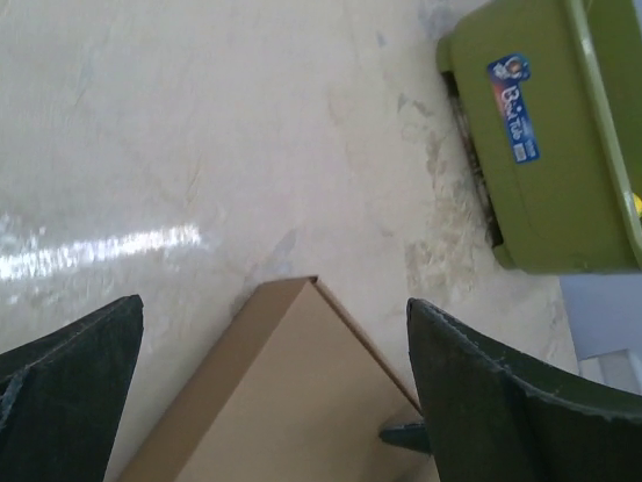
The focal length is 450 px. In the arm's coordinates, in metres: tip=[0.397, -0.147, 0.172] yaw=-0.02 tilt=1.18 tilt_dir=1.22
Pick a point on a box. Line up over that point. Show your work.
Box: pixel (273, 426)
Where the gripper would land: (112, 320)
Offset right in the picture ≈ 0.081 m
Offset up in the picture ≈ -0.061 m
Picture right, in the arm's axes = (cos(yaw), sin(yaw)) = (cos(-0.02), sin(-0.02)) = (1.000, -0.020)
Picture up, in the arm's axes = (-sin(yaw), cos(yaw)) = (0.020, 1.000)
Move = offset right × picture right + offset up × picture up = 0.081 × (1.000, -0.020) + (-0.061) × (0.020, 1.000) = (0.080, -0.063) m
New position = tip + move = (0.397, -0.147) + (0.080, -0.063) = (0.477, -0.210) m
Length of the move = √(0.080² + (-0.063)²) = 0.102 m
Lined up before moving (within 0.02 m)? 0.102 ≥ 0.02, so no
